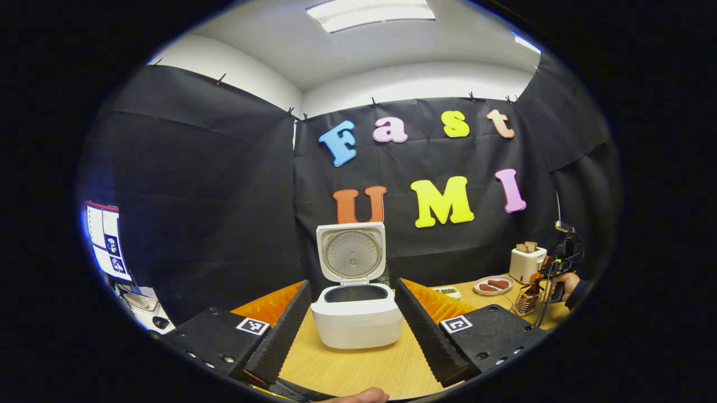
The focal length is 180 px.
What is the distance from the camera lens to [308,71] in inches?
65.72

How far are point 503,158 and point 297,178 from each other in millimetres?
1318

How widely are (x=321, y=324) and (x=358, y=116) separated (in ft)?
4.351

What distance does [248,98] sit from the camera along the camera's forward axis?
78.7cm

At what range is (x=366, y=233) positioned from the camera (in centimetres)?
56.3

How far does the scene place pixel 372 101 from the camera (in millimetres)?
1169

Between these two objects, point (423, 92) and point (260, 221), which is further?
point (423, 92)

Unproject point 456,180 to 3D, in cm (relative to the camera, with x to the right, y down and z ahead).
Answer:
(55.9, -15.1, 90.2)

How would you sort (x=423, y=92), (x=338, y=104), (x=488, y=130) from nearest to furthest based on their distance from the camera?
(x=488, y=130) → (x=423, y=92) → (x=338, y=104)

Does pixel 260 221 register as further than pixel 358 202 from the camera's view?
No

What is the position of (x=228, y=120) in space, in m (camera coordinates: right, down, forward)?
(-0.706, -0.521, 0.684)

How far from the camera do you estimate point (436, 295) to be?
0.356ft

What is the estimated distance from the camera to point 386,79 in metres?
1.536

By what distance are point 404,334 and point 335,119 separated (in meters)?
1.440

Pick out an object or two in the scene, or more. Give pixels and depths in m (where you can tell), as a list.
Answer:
- rice cooker [357, 313]: 0.307 m
- chopstick holder [525, 303]

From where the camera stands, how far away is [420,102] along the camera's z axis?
1.059m

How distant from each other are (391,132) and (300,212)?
819 millimetres

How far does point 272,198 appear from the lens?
934 millimetres
